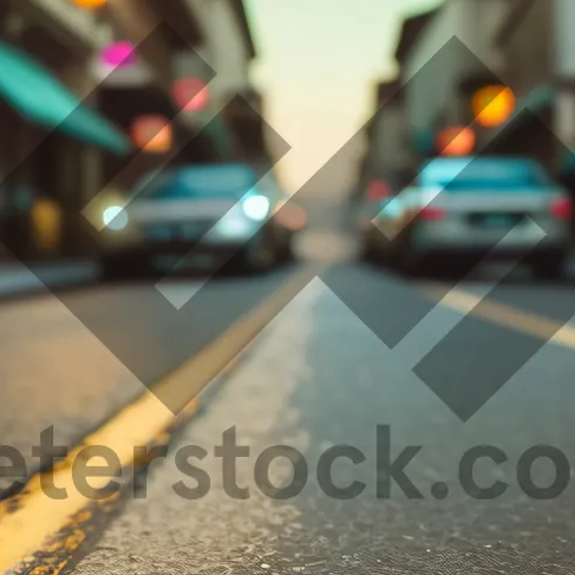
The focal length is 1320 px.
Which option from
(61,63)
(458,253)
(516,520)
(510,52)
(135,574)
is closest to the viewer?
(135,574)

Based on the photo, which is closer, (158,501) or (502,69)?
(158,501)

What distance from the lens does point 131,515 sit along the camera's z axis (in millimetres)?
3540

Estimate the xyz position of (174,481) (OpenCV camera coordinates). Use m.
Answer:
(-0.35, 0.59, 4.06)

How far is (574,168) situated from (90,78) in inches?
568

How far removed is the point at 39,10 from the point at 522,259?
13.3 m

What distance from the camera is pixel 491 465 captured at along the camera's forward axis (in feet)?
14.2

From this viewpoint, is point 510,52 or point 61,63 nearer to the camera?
point 61,63

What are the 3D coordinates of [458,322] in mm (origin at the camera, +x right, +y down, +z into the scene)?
(1421, 291, 10916)

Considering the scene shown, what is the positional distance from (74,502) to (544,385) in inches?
134

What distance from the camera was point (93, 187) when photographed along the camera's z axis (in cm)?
3336

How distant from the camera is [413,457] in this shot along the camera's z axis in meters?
4.50

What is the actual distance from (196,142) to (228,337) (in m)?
46.7

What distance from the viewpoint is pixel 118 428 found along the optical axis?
17.1ft

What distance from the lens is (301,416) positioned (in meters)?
5.56

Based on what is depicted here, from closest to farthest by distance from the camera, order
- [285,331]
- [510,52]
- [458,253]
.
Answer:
[285,331] → [458,253] → [510,52]

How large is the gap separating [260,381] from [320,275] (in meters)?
15.7

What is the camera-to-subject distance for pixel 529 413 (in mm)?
5533

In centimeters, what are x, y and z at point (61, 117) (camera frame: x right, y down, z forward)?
(-388, -293, 2267)

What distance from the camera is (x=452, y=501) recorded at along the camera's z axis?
147 inches

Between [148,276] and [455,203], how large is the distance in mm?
5274

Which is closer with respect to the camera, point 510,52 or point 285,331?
point 285,331

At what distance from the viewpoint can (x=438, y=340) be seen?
9.23 m
